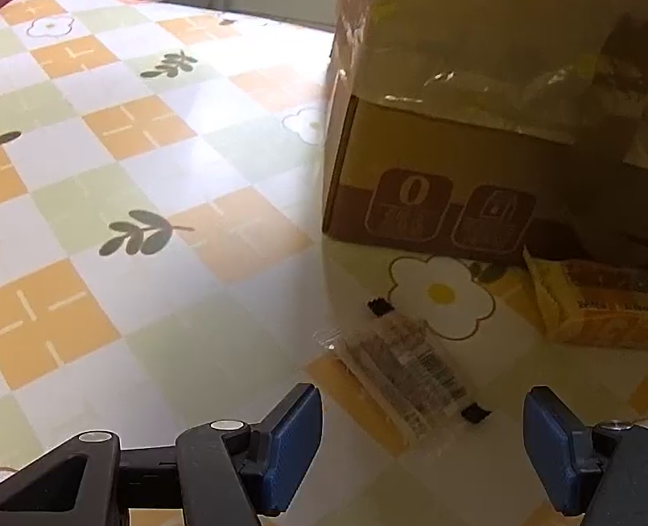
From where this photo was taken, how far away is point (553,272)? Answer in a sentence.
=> The range from the camera to point (553,272) is 28.5 centimeters.
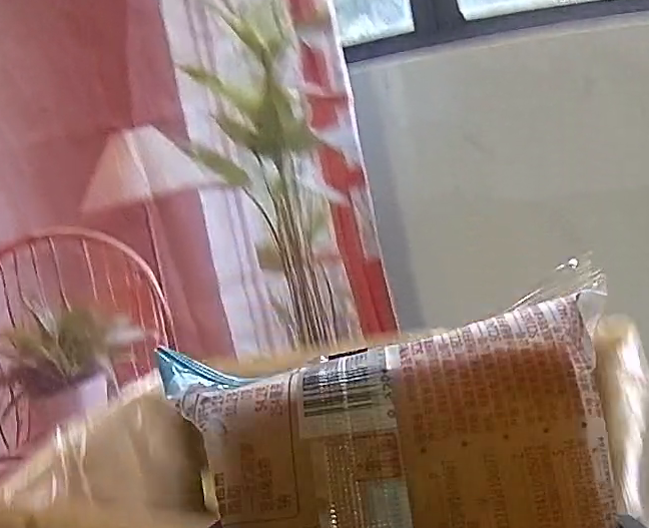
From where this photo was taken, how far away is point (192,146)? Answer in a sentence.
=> The range from the camera to point (192,146) is 130.7 centimeters.
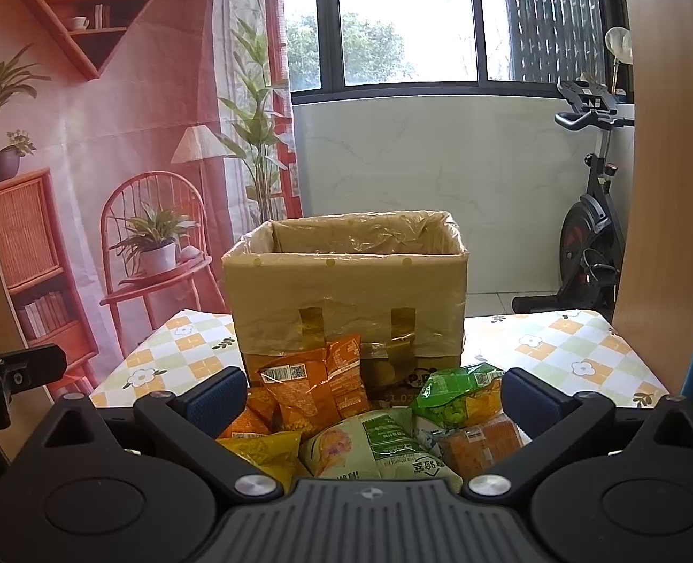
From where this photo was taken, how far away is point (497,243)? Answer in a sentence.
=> The range from the camera to point (497,243) is 184.9 centimeters.
